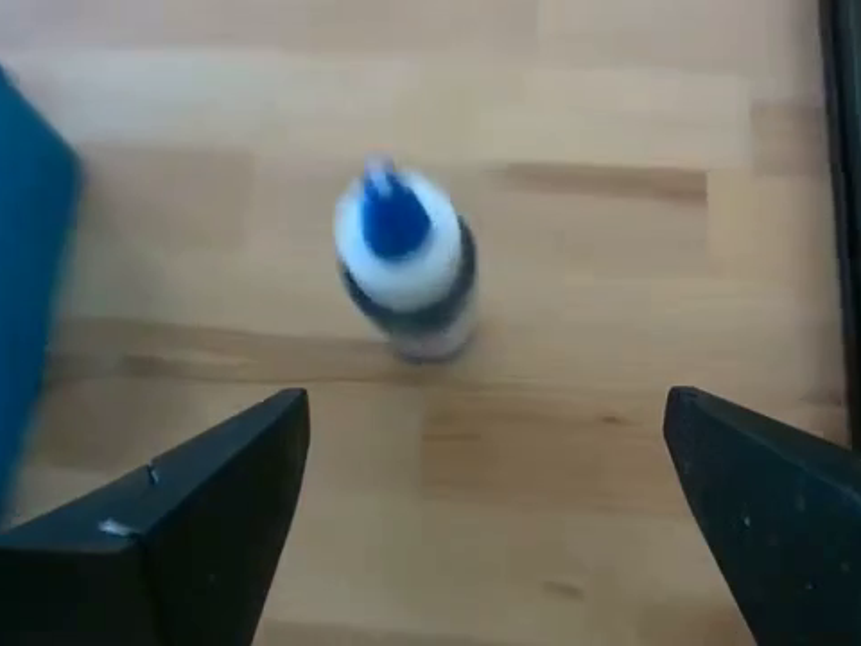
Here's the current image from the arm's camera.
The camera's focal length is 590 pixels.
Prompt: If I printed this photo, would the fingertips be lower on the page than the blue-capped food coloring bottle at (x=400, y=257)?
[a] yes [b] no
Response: a

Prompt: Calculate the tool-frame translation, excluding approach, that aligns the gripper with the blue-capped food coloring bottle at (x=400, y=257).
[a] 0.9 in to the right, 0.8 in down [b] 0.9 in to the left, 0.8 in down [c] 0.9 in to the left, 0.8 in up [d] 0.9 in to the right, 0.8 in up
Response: c

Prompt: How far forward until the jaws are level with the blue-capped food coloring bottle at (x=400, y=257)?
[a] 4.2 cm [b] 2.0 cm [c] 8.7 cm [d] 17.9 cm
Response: a

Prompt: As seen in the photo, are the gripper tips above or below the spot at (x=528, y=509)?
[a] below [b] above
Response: b

